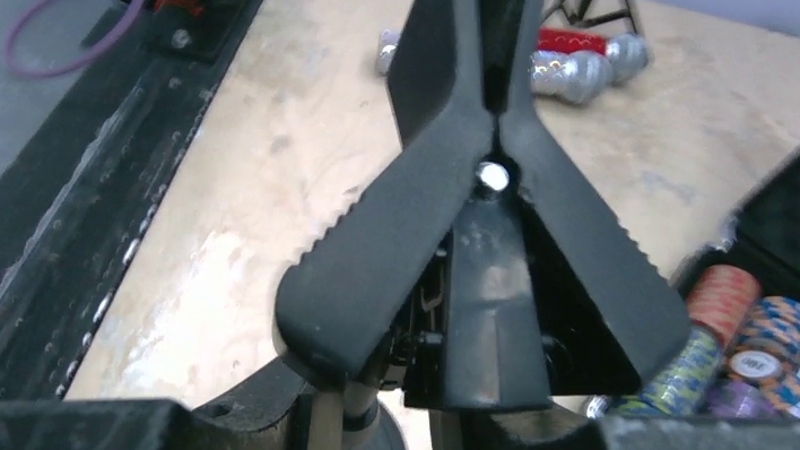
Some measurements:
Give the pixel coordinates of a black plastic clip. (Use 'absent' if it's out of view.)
<492, 267>
